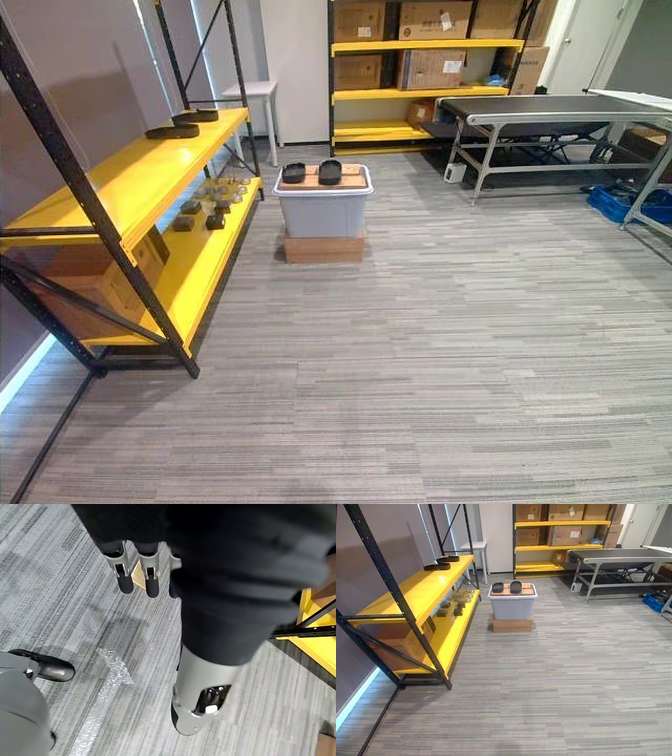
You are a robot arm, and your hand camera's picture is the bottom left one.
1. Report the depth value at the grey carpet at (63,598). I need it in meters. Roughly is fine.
Approximately 0.57 meters.
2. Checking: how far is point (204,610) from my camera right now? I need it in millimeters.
Around 64 millimeters.
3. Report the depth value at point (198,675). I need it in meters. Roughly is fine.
0.09 meters, roughly.
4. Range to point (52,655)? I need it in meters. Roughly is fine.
The depth is 0.54 meters.
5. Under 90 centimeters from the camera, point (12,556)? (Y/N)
Y
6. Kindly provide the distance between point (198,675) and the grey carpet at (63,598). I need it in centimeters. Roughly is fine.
Estimated: 64 centimeters.
